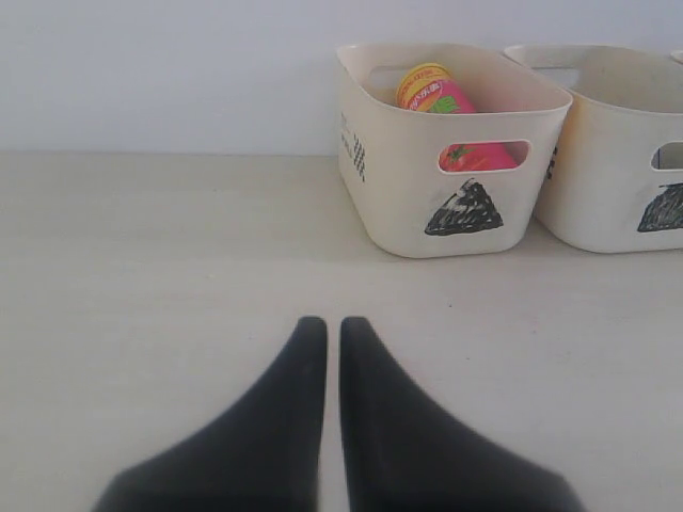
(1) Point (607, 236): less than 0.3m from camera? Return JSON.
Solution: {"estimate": false}
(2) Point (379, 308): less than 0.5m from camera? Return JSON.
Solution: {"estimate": true}
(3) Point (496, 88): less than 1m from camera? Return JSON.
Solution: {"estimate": true}
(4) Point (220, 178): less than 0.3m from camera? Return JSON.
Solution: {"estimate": false}
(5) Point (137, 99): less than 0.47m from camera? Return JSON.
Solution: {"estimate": false}
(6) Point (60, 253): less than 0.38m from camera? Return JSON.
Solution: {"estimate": false}
